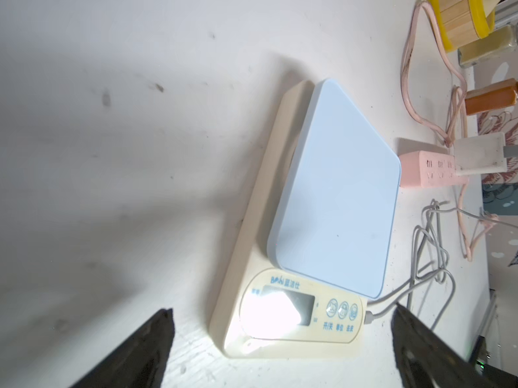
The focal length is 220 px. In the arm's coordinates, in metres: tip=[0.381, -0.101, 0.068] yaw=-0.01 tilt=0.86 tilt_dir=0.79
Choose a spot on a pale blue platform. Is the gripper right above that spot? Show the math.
Pale blue platform: pixel (331, 230)
Where the gripper would land: (240, 296)
Gap right in the picture ≈ 0.058 m
Gap up in the picture ≈ 0.033 m
Picture right, in the arm's axes = (cos(yaw), sin(yaw)) = (cos(-0.01), sin(-0.01)) = (1.000, -0.010)
Picture up, in the arm's axes = (-sin(yaw), cos(yaw)) = (0.010, 1.000)
Move = gap right * picture right + gap up * picture up = 0.058 * (1.000, -0.010) + 0.033 * (0.010, 1.000) = (0.058, 0.032) m
Target = tip + move = (0.381, -0.101) + (0.058, 0.032) = (0.439, -0.069) m
Distance to move = sqrt(0.058^2 + 0.032^2) = 0.066 m
Lined up (within 0.02 m)? 0.066 >= 0.02, so no
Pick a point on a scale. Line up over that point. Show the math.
Scale: pixel (291, 312)
Where the gripper would land: (240, 296)
Gap right in the picture ≈ 0.036 m
Gap up in the picture ≈ -0.016 m
Picture right, in the arm's axes = (cos(yaw), sin(yaw)) = (cos(-0.01), sin(-0.01)) = (1.000, -0.010)
Picture up, in the arm's axes = (-sin(yaw), cos(yaw)) = (0.010, 1.000)
Move = gap right * picture right + gap up * picture up = 0.036 * (1.000, -0.010) + (-0.016) * (0.010, 1.000) = (0.036, -0.016) m
Target = tip + move = (0.381, -0.101) + (0.036, -0.016) = (0.417, -0.117) m
Distance to move = sqrt(0.036^2 + (-0.016)^2) = 0.039 m
Lined up before the move (within 0.02 m)? 0.039 >= 0.02, so no
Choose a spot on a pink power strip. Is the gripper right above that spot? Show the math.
Pink power strip: pixel (427, 167)
Where the gripper would land: (240, 296)
Gap right in the picture ≈ 0.259 m
Gap up in the picture ≈ 0.100 m
Picture right, in the arm's axes = (cos(yaw), sin(yaw)) = (cos(-0.01), sin(-0.01)) = (1.000, -0.010)
Picture up, in the arm's axes = (-sin(yaw), cos(yaw)) = (0.010, 1.000)
Move = gap right * picture right + gap up * picture up = 0.259 * (1.000, -0.010) + 0.100 * (0.010, 1.000) = (0.260, 0.097) m
Target = tip + move = (0.381, -0.101) + (0.260, 0.097) = (0.641, -0.004) m
Distance to move = sqrt(0.260^2 + 0.097^2) = 0.278 m
Lined up (within 0.02 m)? 0.278 >= 0.02, so no
